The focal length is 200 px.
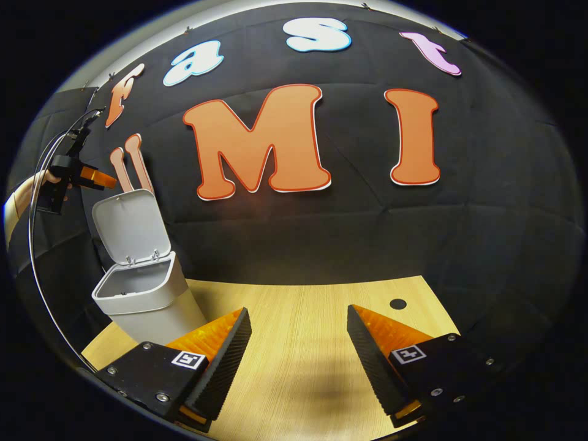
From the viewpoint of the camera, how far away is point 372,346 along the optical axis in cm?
8.0

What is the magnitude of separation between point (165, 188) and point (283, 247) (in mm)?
449

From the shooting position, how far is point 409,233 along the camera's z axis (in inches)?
21.31

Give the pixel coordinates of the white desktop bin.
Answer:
(143, 300)

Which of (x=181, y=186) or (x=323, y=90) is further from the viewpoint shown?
(x=181, y=186)

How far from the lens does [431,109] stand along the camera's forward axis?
35.8 centimetres

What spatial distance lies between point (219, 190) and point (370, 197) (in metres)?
0.42

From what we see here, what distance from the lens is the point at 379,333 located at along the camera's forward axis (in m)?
0.09

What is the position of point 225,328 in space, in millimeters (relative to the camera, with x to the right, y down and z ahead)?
(-44, 78, 104)

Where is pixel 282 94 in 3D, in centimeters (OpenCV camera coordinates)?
(-2.8, -35.5, 39.9)

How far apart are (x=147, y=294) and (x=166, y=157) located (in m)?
0.46

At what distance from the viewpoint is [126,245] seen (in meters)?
0.41

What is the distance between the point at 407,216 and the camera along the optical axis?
0.52 metres

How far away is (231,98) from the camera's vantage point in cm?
41.9

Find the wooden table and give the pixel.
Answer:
[302, 343]

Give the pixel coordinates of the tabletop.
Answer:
(397,303)

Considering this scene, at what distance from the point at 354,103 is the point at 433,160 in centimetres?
27.6

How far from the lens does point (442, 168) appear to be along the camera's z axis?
43.6 centimetres
